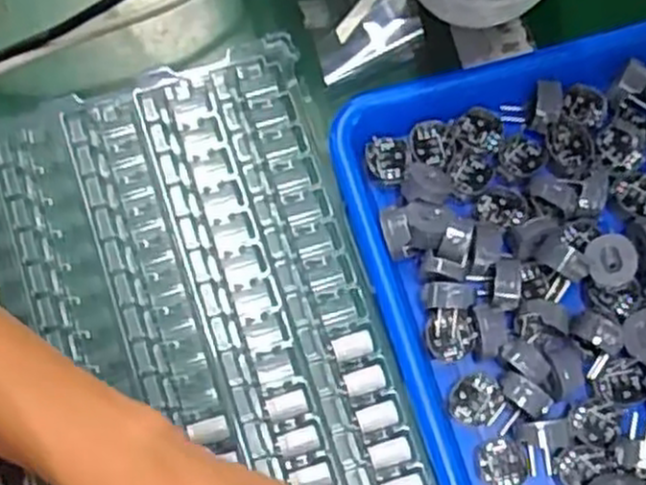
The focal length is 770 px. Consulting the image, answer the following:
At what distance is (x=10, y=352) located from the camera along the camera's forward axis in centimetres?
32.6

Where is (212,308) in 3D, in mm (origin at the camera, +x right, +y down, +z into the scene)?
(-60, 36, 415)

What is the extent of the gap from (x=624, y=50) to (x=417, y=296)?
0.189 metres

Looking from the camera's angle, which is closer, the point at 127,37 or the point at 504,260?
the point at 504,260

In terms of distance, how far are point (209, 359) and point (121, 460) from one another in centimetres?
11.2

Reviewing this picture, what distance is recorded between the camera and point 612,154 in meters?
0.450

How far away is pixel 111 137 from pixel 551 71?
253 millimetres

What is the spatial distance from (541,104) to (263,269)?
18.2 centimetres

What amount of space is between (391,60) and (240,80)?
8.7 cm

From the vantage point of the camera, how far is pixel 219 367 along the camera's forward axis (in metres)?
0.402

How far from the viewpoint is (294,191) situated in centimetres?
43.8

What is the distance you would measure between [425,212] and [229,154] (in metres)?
0.112

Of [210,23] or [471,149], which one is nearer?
[471,149]

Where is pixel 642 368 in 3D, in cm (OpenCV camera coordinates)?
(16.6, 6.6, 40.0)

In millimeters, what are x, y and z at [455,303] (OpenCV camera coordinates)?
(69, 32, 402)

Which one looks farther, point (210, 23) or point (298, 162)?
point (210, 23)

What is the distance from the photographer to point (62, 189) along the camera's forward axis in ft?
1.427

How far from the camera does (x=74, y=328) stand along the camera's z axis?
0.409 metres

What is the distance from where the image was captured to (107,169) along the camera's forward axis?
17.44 inches

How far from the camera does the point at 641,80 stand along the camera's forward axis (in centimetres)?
46.3

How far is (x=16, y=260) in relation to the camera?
42.1 cm
